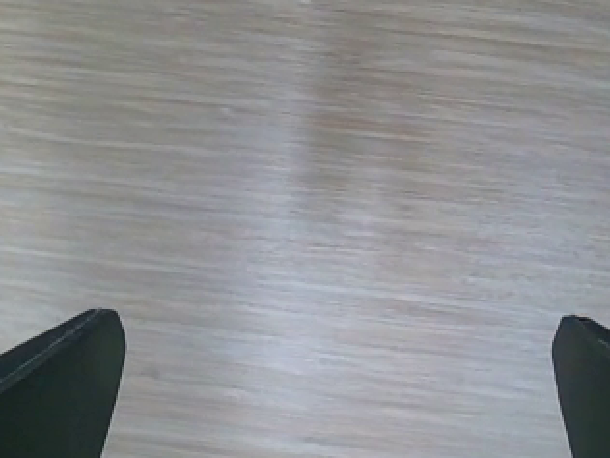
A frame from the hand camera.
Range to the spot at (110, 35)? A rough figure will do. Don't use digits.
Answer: three hundred thirty-one millimetres
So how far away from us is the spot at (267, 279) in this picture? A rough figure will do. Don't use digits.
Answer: three hundred forty-three millimetres
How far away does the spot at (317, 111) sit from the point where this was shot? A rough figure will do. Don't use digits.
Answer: three hundred twenty-six millimetres
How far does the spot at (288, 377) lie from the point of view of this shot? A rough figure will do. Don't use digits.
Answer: three hundred fifty millimetres
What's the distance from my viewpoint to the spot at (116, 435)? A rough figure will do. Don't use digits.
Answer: three hundred sixty-six millimetres
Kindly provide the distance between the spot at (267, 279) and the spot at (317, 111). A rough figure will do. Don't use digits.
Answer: seventy-eight millimetres
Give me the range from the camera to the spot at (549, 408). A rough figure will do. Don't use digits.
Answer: three hundred thirty-eight millimetres
